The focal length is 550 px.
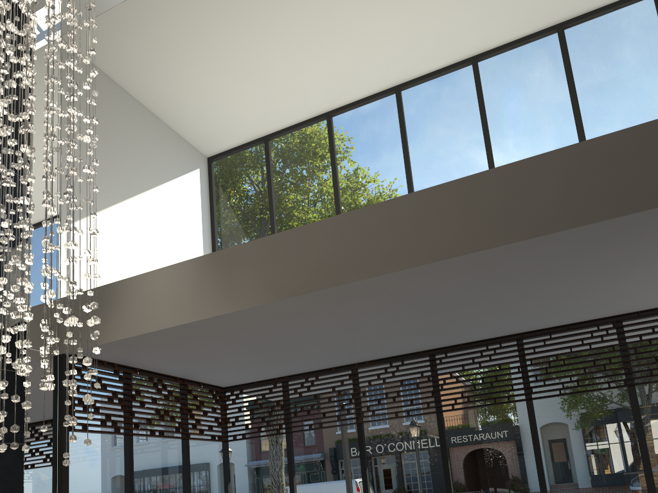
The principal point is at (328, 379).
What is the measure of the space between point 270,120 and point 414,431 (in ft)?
13.6

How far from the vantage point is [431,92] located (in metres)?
6.17

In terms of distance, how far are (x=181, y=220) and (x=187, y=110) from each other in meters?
1.25

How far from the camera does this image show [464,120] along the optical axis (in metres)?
5.96

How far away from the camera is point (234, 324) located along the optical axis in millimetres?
4284

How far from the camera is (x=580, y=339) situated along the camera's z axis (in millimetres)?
5096

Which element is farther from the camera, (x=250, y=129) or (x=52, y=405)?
(x=250, y=129)

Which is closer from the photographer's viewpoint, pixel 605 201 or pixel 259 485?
pixel 605 201

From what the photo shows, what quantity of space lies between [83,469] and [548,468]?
4137 mm

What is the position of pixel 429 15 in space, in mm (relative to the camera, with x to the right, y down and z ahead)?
(983, -3566, 5417)

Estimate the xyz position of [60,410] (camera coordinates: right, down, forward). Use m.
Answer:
(-2.21, 0.26, 4.57)

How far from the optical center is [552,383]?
202 inches

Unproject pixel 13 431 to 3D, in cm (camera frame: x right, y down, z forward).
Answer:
(-171, 28, 300)

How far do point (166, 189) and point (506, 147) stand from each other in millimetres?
3789

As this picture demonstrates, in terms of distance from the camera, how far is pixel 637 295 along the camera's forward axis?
447 centimetres

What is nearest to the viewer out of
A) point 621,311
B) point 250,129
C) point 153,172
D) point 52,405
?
point 52,405

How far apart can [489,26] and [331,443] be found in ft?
15.1

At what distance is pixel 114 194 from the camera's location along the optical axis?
18.4 feet

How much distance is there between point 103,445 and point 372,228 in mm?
3092

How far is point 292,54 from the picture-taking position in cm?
575

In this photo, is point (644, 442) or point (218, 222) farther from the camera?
point (218, 222)

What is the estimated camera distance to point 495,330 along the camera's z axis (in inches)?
203

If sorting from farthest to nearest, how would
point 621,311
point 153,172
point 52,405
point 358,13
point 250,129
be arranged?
point 250,129, point 153,172, point 358,13, point 621,311, point 52,405
